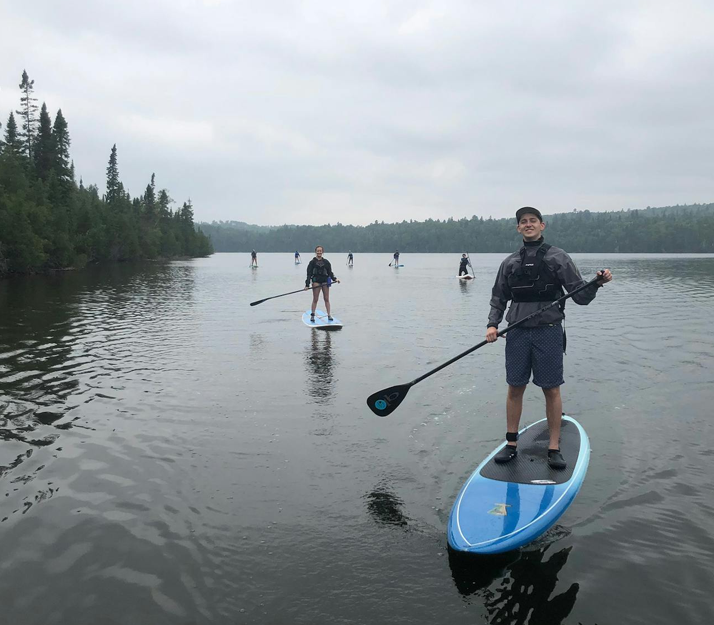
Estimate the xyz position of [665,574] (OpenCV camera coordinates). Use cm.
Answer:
(240, 203, 427)

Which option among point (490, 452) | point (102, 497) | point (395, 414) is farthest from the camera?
point (395, 414)

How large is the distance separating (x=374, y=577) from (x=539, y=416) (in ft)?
15.3

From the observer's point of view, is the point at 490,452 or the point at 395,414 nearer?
the point at 490,452

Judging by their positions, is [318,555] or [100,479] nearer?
[318,555]

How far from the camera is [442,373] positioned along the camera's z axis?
1107 cm

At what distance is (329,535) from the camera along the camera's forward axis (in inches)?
191

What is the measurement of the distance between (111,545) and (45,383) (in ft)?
20.5

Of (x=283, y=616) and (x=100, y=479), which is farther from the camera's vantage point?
(x=100, y=479)

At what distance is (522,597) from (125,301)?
24.0 meters

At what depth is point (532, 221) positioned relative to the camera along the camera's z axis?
18.9ft

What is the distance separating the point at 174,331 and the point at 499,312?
1236cm

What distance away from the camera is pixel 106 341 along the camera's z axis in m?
14.1

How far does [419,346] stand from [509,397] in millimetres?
8093

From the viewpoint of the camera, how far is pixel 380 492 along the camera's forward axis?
5724mm

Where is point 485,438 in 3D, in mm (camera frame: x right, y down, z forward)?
(1707, 1668, 7315)

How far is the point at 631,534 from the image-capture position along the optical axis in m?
4.84

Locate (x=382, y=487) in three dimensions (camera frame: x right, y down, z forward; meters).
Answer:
(0.27, 1.84, 5.84)

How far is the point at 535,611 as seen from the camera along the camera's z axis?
3879mm

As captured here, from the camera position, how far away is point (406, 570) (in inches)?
171

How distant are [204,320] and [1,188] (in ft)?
109

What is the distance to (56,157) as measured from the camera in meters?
70.8

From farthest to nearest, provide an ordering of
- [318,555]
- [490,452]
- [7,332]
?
[7,332] > [490,452] > [318,555]
